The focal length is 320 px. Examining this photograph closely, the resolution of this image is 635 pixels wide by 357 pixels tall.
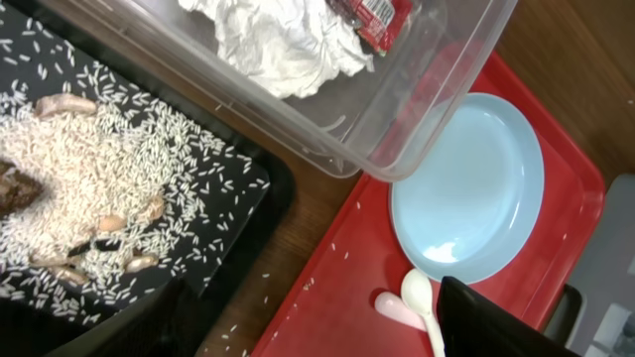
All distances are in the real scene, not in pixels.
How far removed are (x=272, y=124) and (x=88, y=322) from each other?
196 mm

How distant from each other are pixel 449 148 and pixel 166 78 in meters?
0.256

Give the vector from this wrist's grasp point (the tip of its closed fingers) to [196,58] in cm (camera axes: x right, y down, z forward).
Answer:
(-5.3, -8.8, 4.8)

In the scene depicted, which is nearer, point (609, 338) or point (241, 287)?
point (241, 287)

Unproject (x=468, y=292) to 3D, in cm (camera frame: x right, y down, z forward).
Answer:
(3.8, 2.8, 8.0)

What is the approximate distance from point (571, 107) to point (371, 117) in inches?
10.62

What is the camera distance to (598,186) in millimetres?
380

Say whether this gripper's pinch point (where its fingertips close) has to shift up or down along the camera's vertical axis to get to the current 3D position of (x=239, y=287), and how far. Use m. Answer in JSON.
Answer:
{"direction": "down", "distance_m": 0.054}

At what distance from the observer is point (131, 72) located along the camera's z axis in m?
0.218

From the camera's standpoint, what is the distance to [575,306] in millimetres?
376

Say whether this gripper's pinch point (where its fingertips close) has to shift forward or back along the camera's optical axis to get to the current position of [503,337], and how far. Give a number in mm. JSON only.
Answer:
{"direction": "back", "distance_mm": 33}

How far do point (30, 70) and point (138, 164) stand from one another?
8.4cm

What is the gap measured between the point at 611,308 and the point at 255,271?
0.391 metres

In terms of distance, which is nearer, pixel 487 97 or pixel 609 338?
pixel 487 97

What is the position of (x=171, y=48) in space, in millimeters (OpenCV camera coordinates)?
(-103, -93, 225)

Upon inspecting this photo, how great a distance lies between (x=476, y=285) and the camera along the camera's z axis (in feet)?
1.150

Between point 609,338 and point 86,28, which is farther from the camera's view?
point 609,338

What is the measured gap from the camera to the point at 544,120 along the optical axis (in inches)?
13.44

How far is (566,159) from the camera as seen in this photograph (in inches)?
14.57

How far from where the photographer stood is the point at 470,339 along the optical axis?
76 mm

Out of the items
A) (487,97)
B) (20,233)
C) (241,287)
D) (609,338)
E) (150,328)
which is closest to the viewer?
(150,328)

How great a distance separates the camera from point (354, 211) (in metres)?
0.291

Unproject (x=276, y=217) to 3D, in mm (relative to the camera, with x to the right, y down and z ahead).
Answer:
(-34, 31, 266)

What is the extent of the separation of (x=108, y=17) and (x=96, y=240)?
151mm

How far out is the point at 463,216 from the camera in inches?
13.03

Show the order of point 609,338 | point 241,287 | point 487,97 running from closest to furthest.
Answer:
point 241,287 < point 487,97 < point 609,338

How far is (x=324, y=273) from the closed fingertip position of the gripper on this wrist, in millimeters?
199
